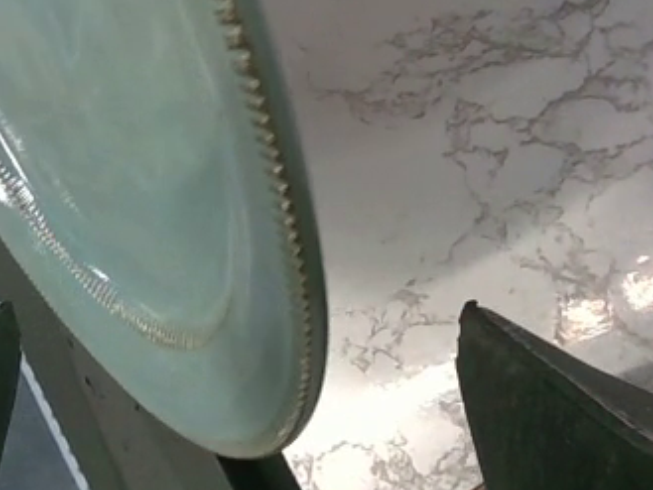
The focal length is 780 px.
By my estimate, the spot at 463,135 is 0.210 meters from the camera.
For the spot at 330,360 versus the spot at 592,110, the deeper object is the spot at 330,360.
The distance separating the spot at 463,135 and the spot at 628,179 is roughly 0.043 meters.
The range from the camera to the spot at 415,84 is 0.214 meters.
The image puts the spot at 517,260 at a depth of 0.211 meters.
